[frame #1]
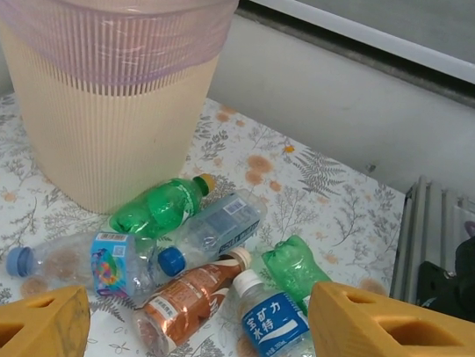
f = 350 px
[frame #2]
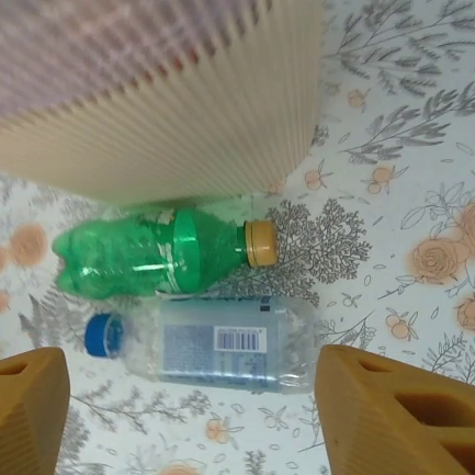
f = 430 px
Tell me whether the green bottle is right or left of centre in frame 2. Left
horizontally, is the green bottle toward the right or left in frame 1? Left
